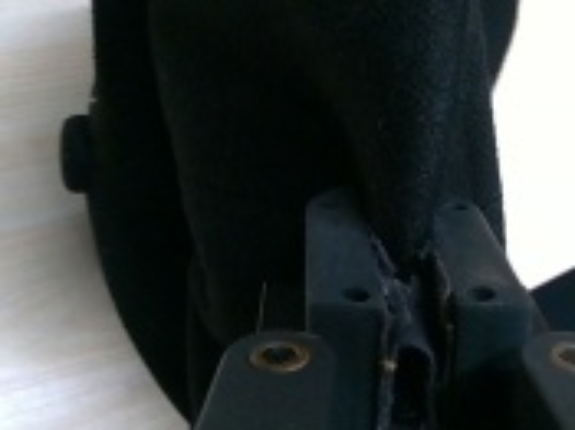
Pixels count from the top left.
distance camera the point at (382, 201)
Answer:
around 9.8 centimetres
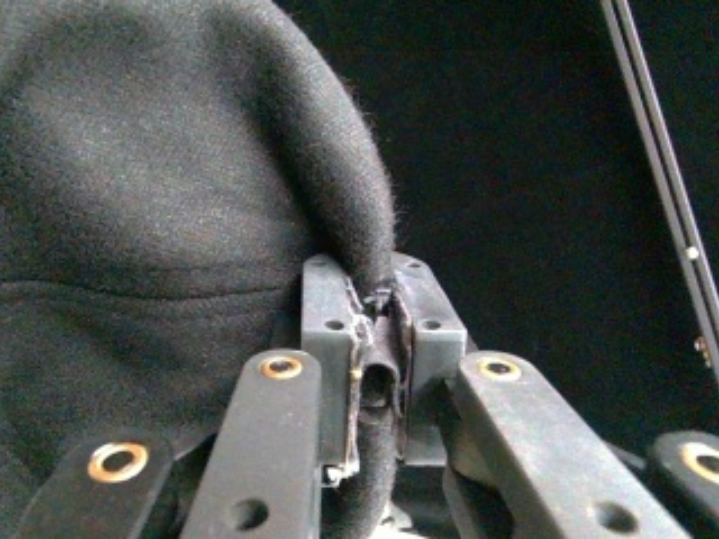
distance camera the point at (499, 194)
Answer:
around 104.4 centimetres
